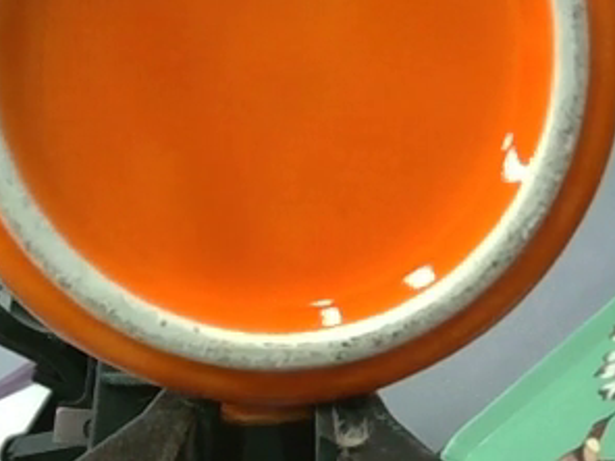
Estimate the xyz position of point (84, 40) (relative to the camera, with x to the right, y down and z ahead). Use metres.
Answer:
(-0.027, -0.023, 0.108)

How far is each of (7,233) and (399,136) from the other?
0.160ft

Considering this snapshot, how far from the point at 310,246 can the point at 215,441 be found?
27 mm

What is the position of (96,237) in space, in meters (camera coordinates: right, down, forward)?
(-0.026, 0.001, 0.110)

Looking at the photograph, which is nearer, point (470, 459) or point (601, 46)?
point (601, 46)

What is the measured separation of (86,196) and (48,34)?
0.77 inches

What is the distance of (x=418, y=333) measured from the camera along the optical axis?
4.36 inches

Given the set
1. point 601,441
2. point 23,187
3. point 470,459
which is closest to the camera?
point 23,187

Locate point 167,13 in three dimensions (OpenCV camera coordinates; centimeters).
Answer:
(-1.7, -2.6, 10.9)

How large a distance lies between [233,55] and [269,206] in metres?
0.019

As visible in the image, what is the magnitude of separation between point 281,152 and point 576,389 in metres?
0.610

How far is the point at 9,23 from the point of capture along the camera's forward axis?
105 millimetres

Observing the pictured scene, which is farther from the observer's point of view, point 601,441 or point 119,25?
point 601,441

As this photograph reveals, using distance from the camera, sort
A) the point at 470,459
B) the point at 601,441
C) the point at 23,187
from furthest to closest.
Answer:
the point at 470,459 > the point at 601,441 > the point at 23,187

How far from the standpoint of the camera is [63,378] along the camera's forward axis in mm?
327

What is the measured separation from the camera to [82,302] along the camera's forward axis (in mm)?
106

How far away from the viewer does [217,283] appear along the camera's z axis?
11.2cm

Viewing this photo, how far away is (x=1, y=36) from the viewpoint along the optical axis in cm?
10.4

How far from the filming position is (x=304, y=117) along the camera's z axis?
0.112 m

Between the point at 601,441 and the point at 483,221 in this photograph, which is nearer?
the point at 483,221

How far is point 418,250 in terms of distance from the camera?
0.371ft

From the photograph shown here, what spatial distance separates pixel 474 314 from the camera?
0.367 ft
